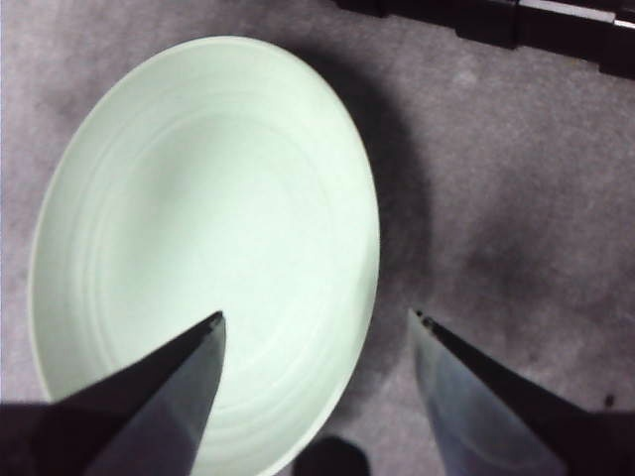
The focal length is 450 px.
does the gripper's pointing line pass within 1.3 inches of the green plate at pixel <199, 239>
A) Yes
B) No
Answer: B) No
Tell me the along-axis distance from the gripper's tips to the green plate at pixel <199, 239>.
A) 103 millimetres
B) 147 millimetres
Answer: A) 103 millimetres
